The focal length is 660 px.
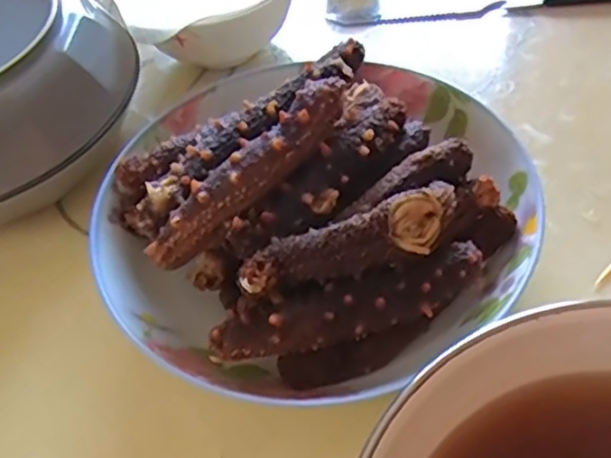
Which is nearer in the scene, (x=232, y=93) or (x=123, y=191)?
(x=123, y=191)

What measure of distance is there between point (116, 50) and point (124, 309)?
15.9 centimetres

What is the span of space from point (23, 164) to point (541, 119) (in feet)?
0.890

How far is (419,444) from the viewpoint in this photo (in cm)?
22.1

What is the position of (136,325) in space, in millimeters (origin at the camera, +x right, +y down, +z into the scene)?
(-67, 39, 262)

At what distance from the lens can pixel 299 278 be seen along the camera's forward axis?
0.813 feet

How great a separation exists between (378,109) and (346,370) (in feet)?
0.376

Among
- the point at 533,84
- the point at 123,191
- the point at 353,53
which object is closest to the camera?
the point at 123,191

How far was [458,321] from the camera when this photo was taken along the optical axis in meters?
0.270

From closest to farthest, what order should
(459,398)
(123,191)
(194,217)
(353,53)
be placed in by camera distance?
1. (459,398)
2. (194,217)
3. (123,191)
4. (353,53)

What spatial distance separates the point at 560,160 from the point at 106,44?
0.813 feet

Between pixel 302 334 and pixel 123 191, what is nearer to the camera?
pixel 302 334

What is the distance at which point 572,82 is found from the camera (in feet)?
1.236

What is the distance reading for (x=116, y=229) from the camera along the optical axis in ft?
0.989

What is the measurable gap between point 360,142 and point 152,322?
0.377 ft

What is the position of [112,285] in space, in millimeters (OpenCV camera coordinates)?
(-80, 23, 273)

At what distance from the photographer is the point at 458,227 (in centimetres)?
28.0

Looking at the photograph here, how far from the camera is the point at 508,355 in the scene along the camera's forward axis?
0.238 m

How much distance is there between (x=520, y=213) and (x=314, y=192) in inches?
3.62

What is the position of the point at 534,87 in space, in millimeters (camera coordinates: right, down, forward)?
(133, -82, 380)

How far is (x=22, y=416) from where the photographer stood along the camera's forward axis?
0.934 ft

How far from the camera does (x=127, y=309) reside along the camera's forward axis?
269 mm

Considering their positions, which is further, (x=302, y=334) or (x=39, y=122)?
(x=39, y=122)
